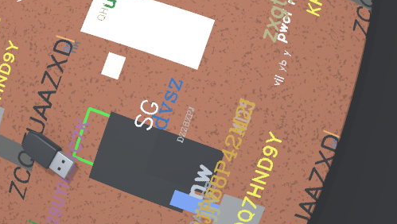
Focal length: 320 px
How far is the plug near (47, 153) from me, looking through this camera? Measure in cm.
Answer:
17.5
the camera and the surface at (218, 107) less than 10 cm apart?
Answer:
No.
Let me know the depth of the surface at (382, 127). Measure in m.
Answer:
0.355
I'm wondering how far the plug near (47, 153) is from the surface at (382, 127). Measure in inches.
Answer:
14.3
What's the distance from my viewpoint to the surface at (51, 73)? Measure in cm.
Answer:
18.6
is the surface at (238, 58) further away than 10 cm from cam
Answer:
Yes.
